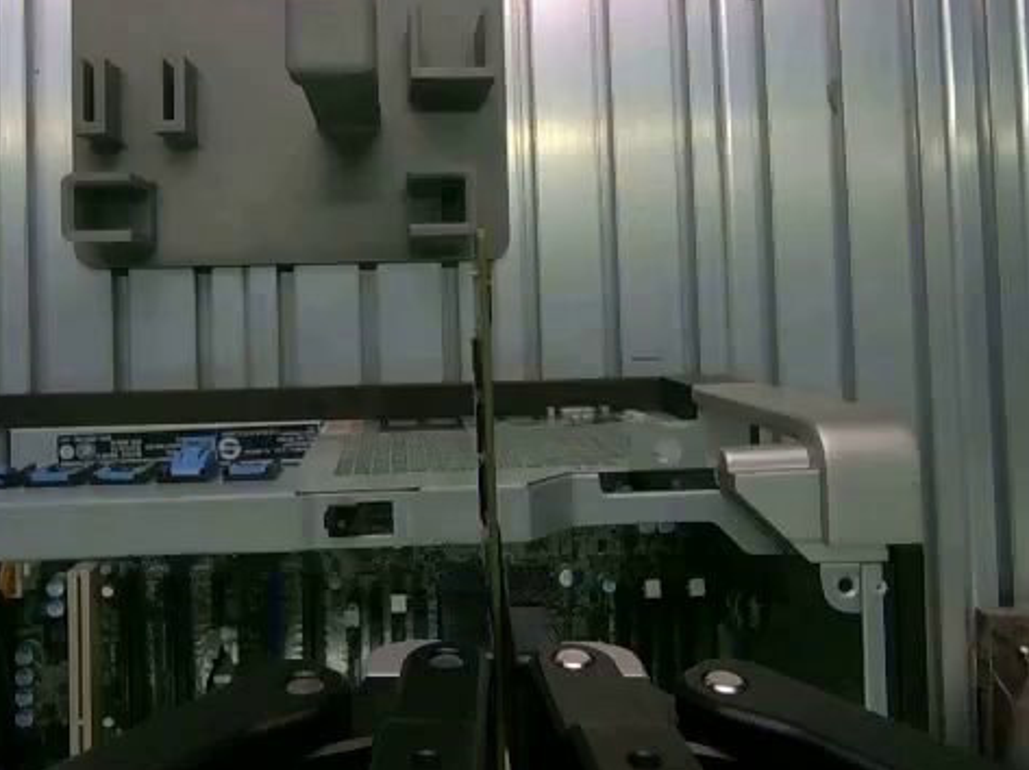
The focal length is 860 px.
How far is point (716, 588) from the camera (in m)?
0.397
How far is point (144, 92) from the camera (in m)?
0.408
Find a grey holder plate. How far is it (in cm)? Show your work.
Location: (357, 155)
Opposite edges: (72, 40), (500, 29)
Size in pixels = √((500 − 72)² + (40 − 29)²) = 428 px
True size ≈ 20.4 cm
Distance = focal length × true size / size in pixels = 860 × 20.4 / 428 = 41.0 cm
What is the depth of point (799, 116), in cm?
43.2
